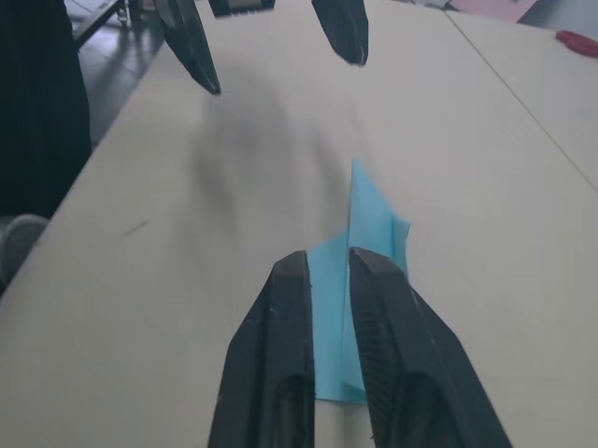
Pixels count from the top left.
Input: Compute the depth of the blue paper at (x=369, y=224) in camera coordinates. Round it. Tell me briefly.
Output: Maybe 21 centimeters.
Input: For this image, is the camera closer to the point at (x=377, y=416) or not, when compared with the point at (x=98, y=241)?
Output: Yes
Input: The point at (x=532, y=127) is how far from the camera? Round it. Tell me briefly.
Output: About 33 centimeters from the camera.
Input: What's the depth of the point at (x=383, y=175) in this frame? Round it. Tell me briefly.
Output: 24 centimeters from the camera.
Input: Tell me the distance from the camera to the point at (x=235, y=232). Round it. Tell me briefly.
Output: Maybe 19 centimeters.
